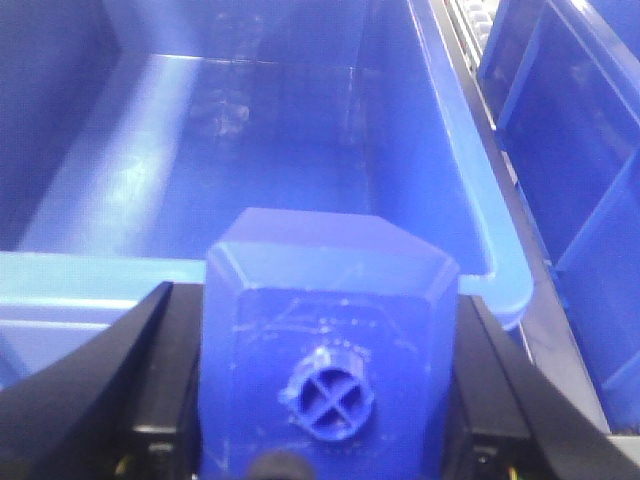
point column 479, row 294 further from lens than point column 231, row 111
Nope.
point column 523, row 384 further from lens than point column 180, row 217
Nope.
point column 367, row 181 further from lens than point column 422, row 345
Yep.
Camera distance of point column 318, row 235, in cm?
9.2
